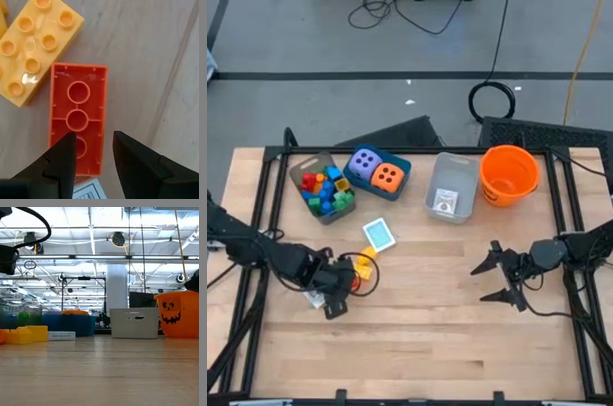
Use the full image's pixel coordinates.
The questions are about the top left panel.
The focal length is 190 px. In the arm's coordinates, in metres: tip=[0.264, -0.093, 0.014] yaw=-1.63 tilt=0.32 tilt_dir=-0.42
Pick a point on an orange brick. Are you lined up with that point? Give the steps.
Orange brick: at (78, 123)
Going straight down, the gripper lands at: (92, 137)
Error right in the image ≈ -0.009 m
Error up in the image ≈ 0.009 m
Image right, in the arm's axes = (cos(yaw), sin(yaw)) = (cos(-1.63), sin(-1.63)) = (-0.059, -0.998)
Image up, in the arm's axes = (-sin(yaw), cos(yaw)) = (0.998, -0.059)
Move = error right · image right + error up · image up = -0.009 · (-0.059, -0.998) + 0.009 · (0.998, -0.059) = (0.010, 0.008) m
New position = tip + move = (0.264, -0.093) + (0.010, 0.008) = (0.274, -0.085) m
Distance to move = √(0.010² + 0.008²) = 0.013 m
Lined up (within 0.02 m)? 0.013 < 0.02, so yes
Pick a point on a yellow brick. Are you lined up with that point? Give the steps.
Yellow brick: at (29, 49)
Going straight down, the gripper lands at: (92, 137)
Error right in the image ≈ -0.035 m
Error up in the image ≈ 0.050 m
Image right, in the arm's axes = (cos(yaw), sin(yaw)) = (cos(-1.63), sin(-1.63)) = (-0.059, -0.998)
Image up, in the arm's axes = (-sin(yaw), cos(yaw)) = (0.998, -0.059)
Move = error right · image right + error up · image up = -0.035 · (-0.059, -0.998) + 0.050 · (0.998, -0.059) = (0.052, 0.032) m
New position = tip + move = (0.264, -0.093) + (0.052, 0.032) = (0.316, -0.061) m
Distance to move = √(0.052² + 0.032²) = 0.061 m
Lined up (within 0.02 m)? 0.061 ≥ 0.02, so no
